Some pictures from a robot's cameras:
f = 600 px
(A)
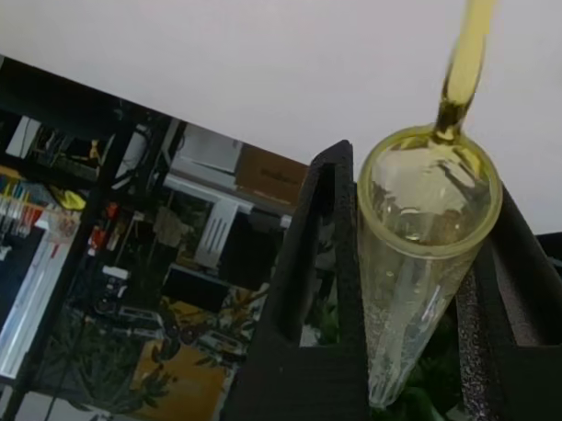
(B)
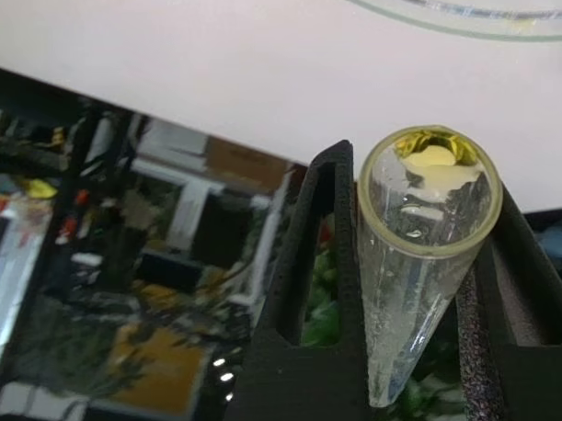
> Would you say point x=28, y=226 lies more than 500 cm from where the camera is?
No.
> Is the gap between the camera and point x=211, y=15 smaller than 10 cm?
No.
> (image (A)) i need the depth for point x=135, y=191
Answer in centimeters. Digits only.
214
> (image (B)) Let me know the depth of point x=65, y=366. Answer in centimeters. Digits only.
322
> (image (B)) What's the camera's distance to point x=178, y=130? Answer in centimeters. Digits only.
271
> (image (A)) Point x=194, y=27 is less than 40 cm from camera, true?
Yes.
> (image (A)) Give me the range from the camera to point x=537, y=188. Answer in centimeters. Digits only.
34
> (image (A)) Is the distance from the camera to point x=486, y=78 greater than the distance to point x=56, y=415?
No.
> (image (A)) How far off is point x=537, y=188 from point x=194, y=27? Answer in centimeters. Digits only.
21
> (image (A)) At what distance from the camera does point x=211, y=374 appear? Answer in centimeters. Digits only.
336
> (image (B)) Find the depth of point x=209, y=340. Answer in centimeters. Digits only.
328
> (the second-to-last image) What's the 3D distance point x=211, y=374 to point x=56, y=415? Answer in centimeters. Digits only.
84
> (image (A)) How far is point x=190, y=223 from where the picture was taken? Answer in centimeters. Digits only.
299
